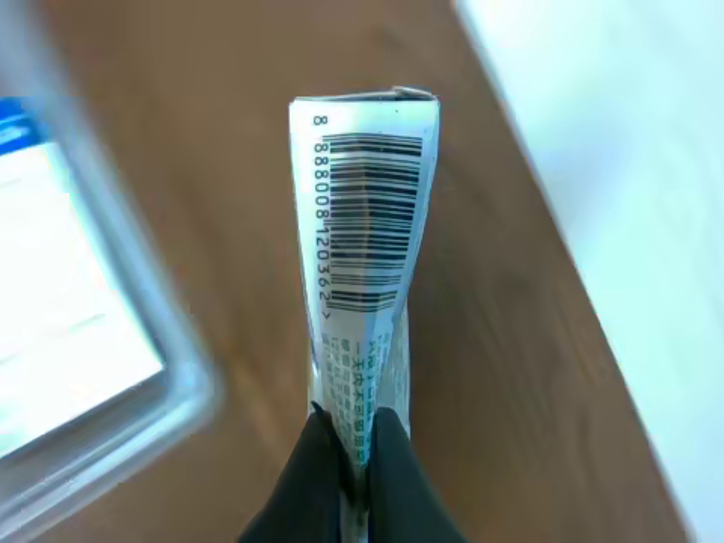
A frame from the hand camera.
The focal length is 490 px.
How far off is the thin white packet at column 362, row 211 from pixel column 542, row 270? [metres] Digits only.
0.429
How far off is pixel column 593, row 355 from pixel column 338, row 270? [metres] Digits only.
0.492
How far off is pixel column 11, row 225 from pixel column 196, row 104? [metres] Digits only.
0.138
How far off is pixel column 714, row 459 from pixel column 213, row 77? [metres] Digits only.
0.567
Along the viewing direction, how far away is the thin white packet at column 362, row 211? [metres] Digits only.
0.081
How far into the scene is pixel column 338, row 270, counting from the camera? [metres] Digits only.
0.083
in the picture how much farther away pixel column 593, row 355 is than pixel column 213, row 77
[metres] Digits only.
0.170
Estimate depth: pixel column 11, row 225. [metres] Digits only.
0.249
